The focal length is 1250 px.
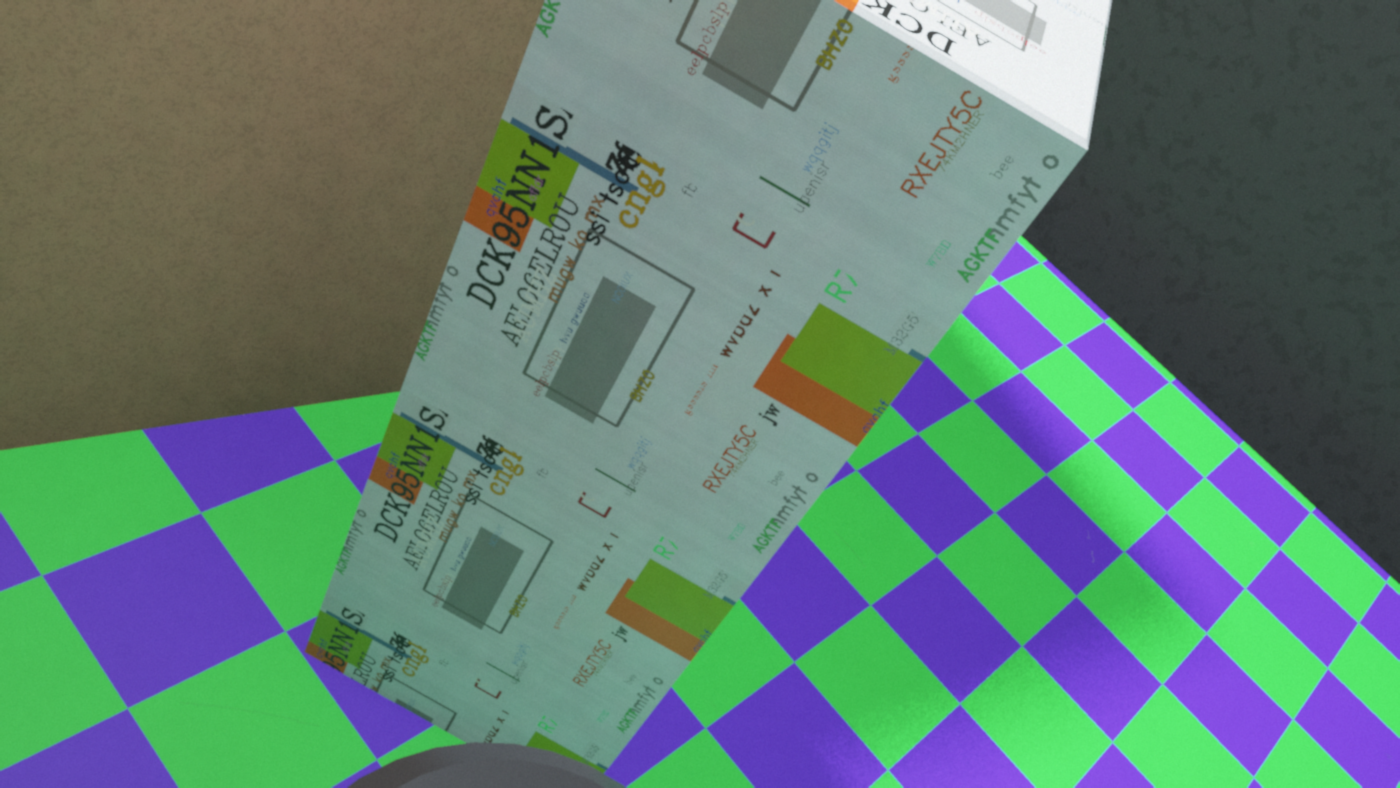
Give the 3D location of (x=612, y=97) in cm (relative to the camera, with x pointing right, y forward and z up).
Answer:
(-1.2, 17.4, 4.1)

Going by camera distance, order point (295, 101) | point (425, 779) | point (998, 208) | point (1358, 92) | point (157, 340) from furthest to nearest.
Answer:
point (1358, 92) > point (157, 340) > point (295, 101) > point (998, 208) > point (425, 779)

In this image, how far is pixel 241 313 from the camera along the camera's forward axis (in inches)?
11.38

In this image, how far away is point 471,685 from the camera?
26.9 cm

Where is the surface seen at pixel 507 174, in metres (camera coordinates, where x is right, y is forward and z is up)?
(-0.029, 0.187, 0.033)

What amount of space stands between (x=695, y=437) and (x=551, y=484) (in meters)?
0.032

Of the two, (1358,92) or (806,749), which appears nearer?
(806,749)

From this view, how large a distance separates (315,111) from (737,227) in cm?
11.7

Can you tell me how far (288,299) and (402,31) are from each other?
7.7 centimetres

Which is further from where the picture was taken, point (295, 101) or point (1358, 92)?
point (1358, 92)

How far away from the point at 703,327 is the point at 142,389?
0.542ft

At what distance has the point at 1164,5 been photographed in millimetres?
538

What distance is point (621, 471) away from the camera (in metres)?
0.216

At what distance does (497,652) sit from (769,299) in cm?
11.3

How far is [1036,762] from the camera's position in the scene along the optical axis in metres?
0.349

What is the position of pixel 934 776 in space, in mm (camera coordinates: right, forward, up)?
(62, 332, -102)

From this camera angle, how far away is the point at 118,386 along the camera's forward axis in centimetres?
28.8

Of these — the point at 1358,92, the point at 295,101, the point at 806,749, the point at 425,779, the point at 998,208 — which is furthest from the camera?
the point at 1358,92

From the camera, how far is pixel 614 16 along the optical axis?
0.167m

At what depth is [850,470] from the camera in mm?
399

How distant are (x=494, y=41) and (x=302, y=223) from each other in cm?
5.9

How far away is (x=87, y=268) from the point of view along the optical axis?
25.6 cm

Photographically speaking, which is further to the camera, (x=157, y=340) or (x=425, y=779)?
(x=157, y=340)
